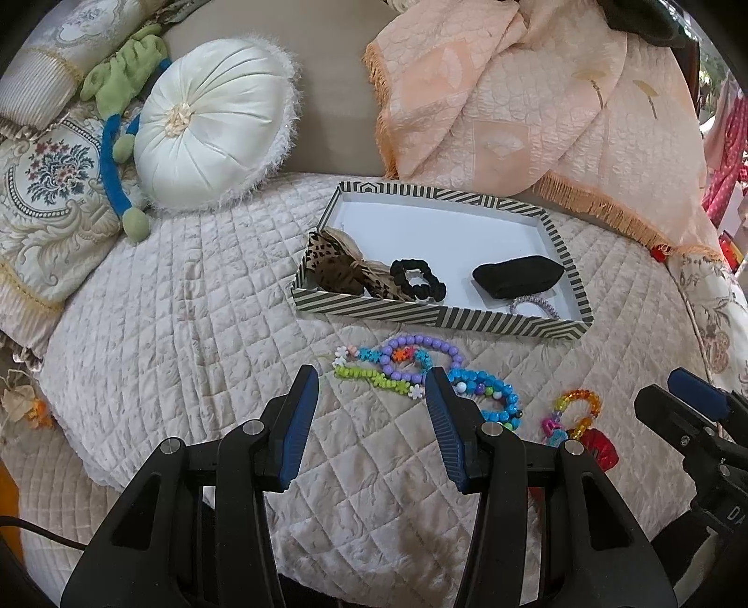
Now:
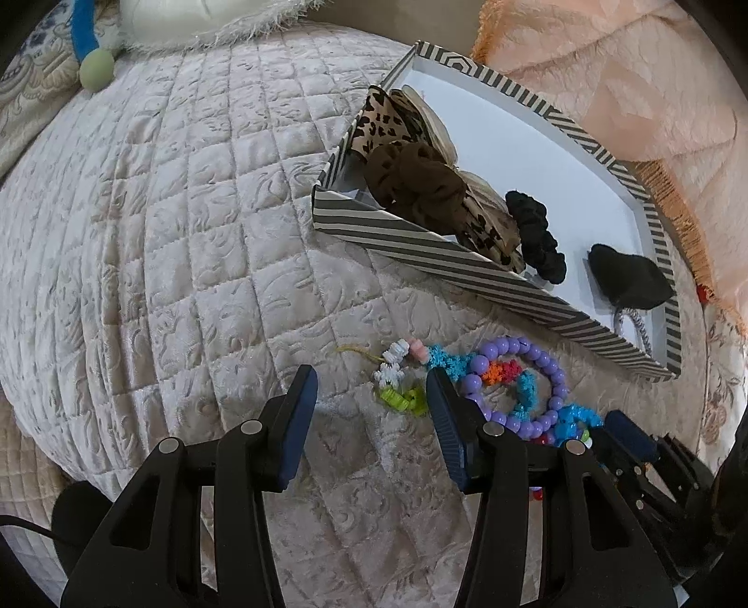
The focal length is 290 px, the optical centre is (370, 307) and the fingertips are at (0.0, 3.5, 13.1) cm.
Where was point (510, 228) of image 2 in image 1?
[394, 280]
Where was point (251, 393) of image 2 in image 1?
[276, 383]
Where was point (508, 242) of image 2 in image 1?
[394, 289]
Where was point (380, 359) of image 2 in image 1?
[334, 357]
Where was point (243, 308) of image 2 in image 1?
[269, 349]
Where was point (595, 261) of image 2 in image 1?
[478, 276]
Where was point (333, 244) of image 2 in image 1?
[307, 315]
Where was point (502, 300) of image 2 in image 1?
[399, 318]
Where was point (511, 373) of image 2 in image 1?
[411, 353]
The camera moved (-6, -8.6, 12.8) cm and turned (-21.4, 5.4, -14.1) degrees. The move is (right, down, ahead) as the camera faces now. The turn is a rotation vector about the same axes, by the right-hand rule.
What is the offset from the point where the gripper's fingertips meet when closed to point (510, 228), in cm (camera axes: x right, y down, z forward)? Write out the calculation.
Same point in image 1: (394, 280)
Lens distortion: too large to triangulate
Estimated depth ≈ 14.1 cm
Right of the camera ≈ 7.7 cm
Down from the camera ≈ -4.3 cm
From the fingertips = (right, down, depth) − fingertips = (7.7, -4.3, 14.1) − (0.0, 3.5, 13.1) = (7.7, -7.8, 1.0) cm
If I closed now, would that point be between the fingertips? no
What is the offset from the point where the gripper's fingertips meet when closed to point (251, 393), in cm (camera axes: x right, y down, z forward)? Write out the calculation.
Same point in image 1: (276, 383)
Lens distortion: small
Without the rotation = (276, 383) rotated by (21.4, -5.4, 14.1) degrees = (243, 245)
Parallax in y = 245 − 393 = -148 px
Pixels from centre = 245 − 307 = -62 px
Depth = (focal length × move down − pixels from centre × move ahead) / parallax = (290 × (-8.6) − (-62) × 12.8) / (-148) = (-2494 − (-793.6)) / (-148) = -1700.4 / (-148) = 11.5 cm
Right of the camera ≈ -5.2 cm
Down from the camera ≈ 3.8 cm
From the fingertips = (right, down, depth) − fingertips = (-5.2, 3.8, 11.5) − (0.0, 3.5, 13.1) = (-5.2, 0.3, -1.6) cm
If I closed now, would that point be between the fingertips? no
